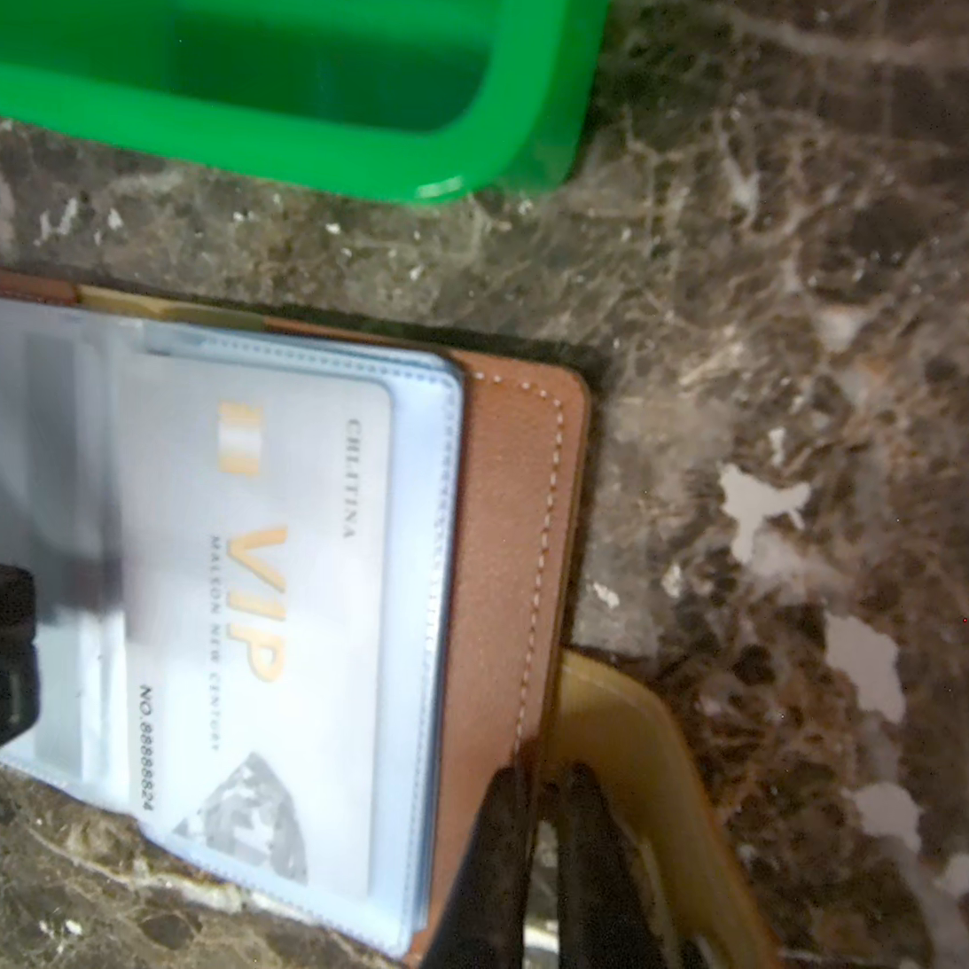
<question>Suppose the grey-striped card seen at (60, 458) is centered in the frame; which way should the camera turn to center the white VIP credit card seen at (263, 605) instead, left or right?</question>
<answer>Right</answer>
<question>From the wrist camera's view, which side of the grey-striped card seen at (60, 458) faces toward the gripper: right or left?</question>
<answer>Right</answer>
